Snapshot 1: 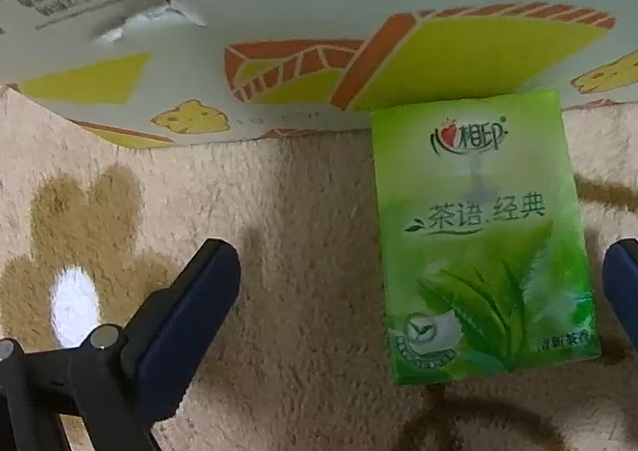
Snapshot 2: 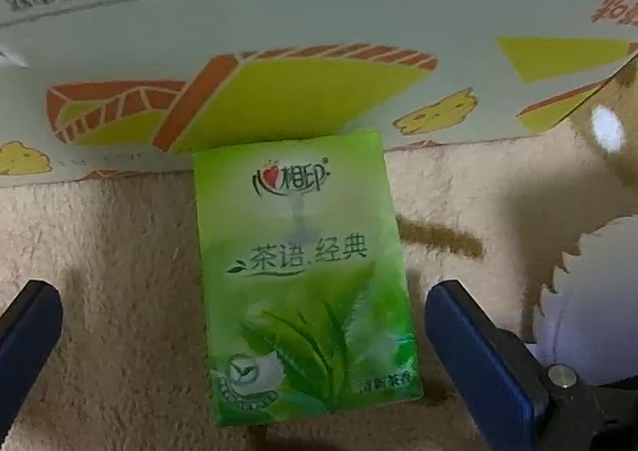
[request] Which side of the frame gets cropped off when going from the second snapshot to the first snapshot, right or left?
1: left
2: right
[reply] 2
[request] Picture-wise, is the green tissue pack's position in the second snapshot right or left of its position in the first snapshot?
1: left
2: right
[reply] 1
